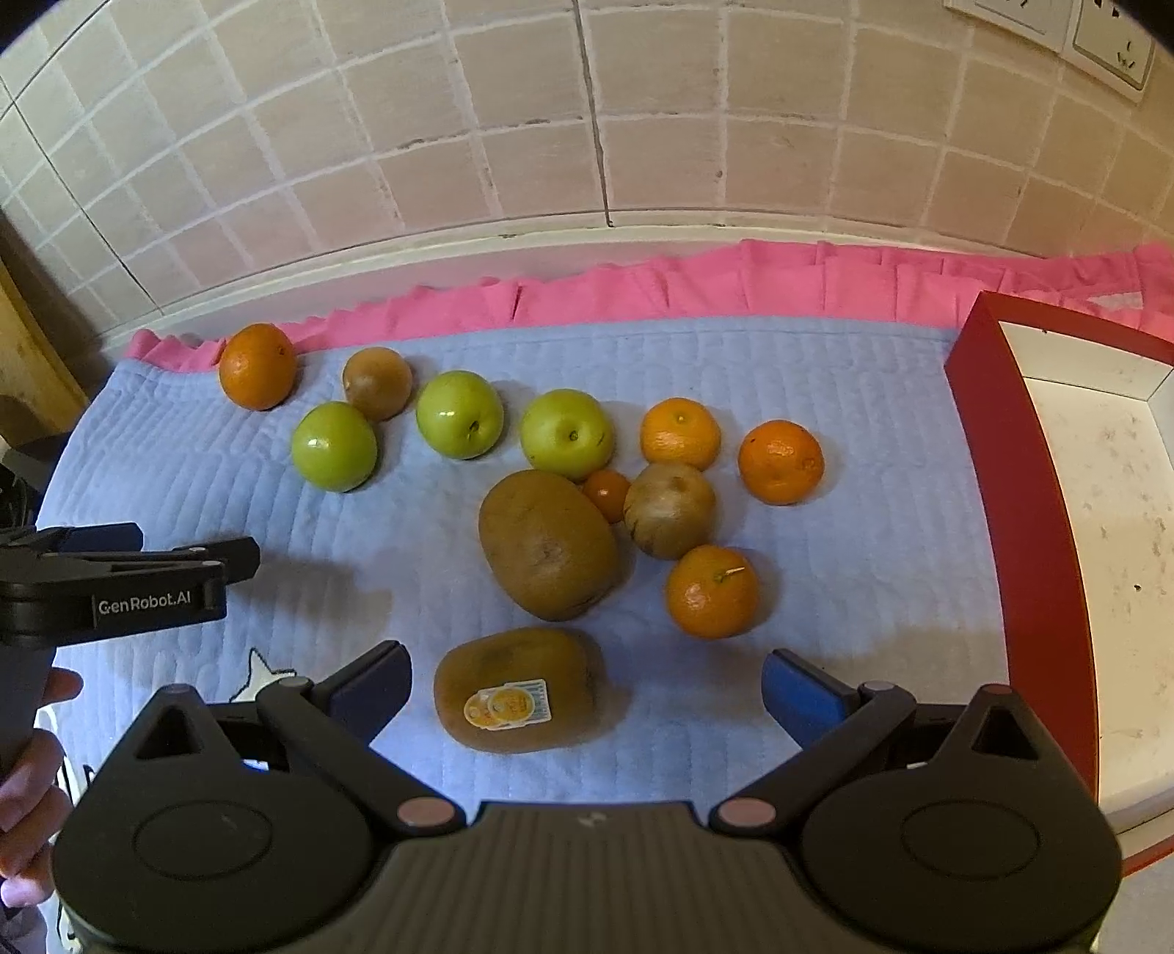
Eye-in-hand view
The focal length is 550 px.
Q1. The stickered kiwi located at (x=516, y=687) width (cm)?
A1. ~6.4 cm.

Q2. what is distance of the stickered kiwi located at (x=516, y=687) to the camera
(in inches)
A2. ~7.7 in.

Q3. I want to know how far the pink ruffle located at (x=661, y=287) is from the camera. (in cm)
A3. ~32.1 cm.

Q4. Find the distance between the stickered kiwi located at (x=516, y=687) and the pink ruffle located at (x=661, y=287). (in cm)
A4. ~25.2 cm.

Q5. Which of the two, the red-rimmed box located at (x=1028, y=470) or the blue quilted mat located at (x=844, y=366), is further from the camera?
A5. The blue quilted mat.

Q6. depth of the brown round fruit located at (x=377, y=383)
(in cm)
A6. ~29.5 cm.

